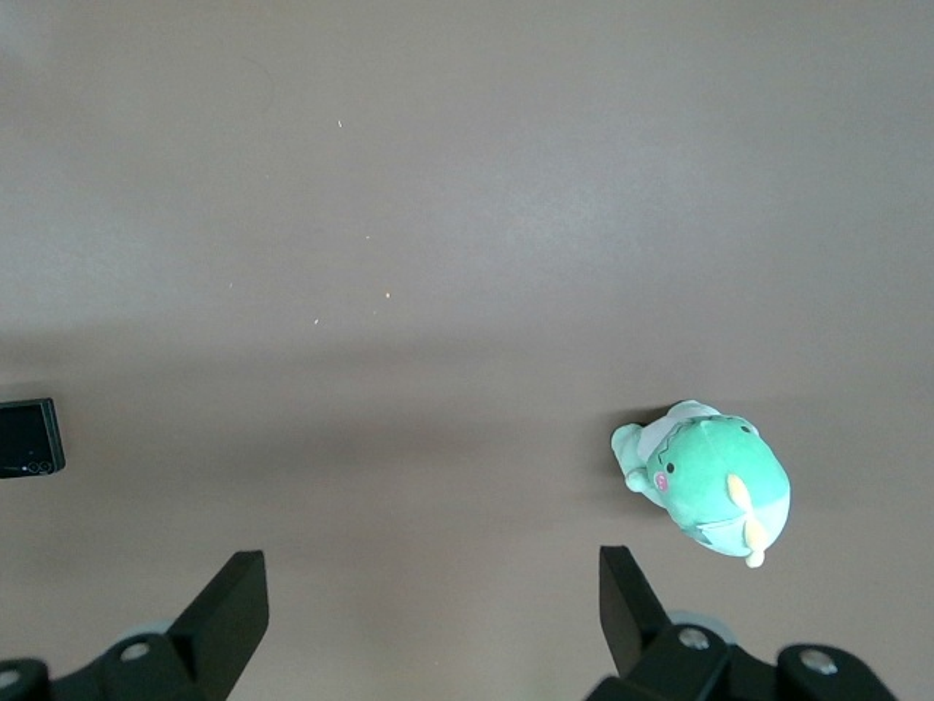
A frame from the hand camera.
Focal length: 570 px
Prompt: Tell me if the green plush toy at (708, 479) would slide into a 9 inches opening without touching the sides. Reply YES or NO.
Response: YES

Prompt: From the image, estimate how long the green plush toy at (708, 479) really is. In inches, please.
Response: Based on the photo, the length of the green plush toy at (708, 479) is estimated at 5.8 inches.

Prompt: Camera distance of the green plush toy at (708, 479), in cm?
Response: The estimated depth of the green plush toy at (708, 479) from the camera is 43.0 centimeters.

